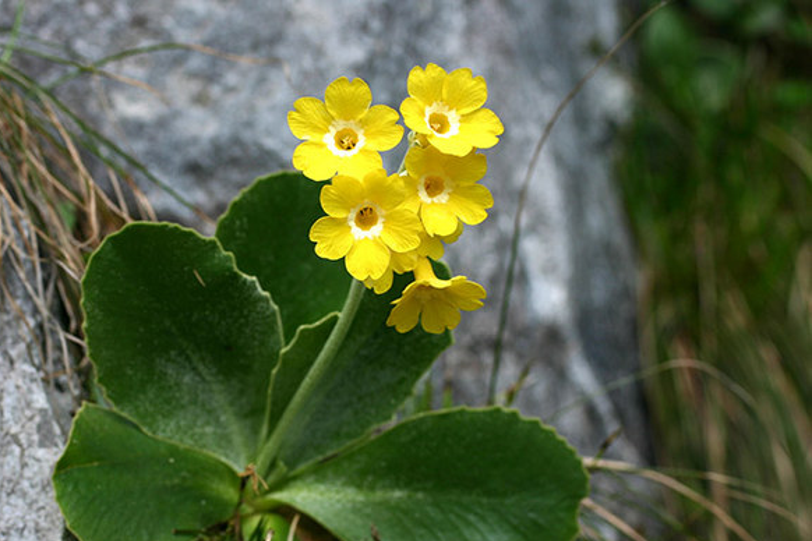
Can I get the width of the flower stalk? Answer: The flower stalk measures 0.3 cm across.
Find the real distance, not the image one, between the flower stalk at (310, 381) and the flower cluster at (402, 197). Answer: The straight-line distance between the flower stalk at (310, 381) and the flower cluster at (402, 197) is 5.5 cm.
Please estimate the real-world length of the flower cluster, taking its longest visible dimension. Answer: The object referred to as the flower cluster is roughly 4.8 cm long.
